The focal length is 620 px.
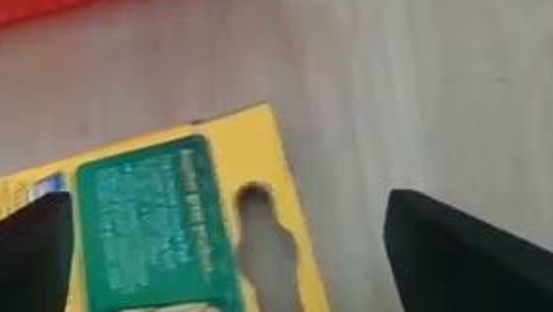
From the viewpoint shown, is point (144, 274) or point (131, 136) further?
point (131, 136)

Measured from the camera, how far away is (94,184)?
14.8 centimetres

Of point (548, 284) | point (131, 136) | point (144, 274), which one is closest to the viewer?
point (548, 284)

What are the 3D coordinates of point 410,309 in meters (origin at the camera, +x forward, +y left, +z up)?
(0.104, -0.020, -0.024)

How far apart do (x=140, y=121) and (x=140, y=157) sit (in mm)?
14

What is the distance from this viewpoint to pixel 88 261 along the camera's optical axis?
14.1cm

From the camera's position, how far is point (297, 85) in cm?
15.8

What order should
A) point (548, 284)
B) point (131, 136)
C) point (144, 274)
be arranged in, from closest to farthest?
point (548, 284), point (144, 274), point (131, 136)

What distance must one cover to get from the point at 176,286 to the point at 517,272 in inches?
3.03

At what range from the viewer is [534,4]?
157 millimetres

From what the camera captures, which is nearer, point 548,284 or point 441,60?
point 548,284

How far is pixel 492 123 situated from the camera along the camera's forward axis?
149 mm

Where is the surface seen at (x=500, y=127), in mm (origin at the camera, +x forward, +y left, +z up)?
(148, -49, 7)

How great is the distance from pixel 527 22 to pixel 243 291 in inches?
3.62

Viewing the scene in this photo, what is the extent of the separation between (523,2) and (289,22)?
0.056 meters

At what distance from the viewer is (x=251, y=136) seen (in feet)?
0.488

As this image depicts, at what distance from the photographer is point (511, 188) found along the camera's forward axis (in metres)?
0.143

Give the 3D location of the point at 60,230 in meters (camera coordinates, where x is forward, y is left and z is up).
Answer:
(0.092, 0.033, -0.012)

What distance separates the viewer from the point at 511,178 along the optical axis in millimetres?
144

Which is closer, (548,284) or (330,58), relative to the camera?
(548,284)

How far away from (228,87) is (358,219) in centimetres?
4.7

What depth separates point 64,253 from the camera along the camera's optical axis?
0.096 meters

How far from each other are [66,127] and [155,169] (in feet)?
0.110
